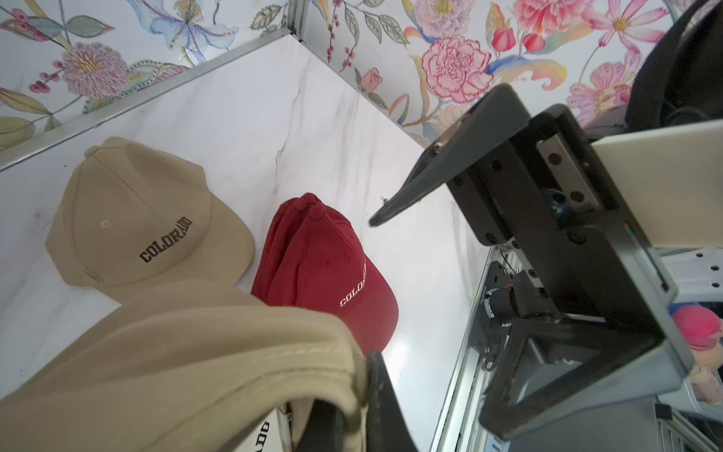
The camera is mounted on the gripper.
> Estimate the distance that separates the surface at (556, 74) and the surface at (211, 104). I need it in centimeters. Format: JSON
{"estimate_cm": 68}
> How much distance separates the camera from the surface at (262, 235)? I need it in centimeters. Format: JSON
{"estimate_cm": 43}
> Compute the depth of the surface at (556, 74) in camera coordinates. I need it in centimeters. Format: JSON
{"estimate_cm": 51}
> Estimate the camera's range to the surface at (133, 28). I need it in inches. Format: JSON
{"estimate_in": 16}
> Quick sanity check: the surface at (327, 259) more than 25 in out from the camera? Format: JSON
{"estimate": false}
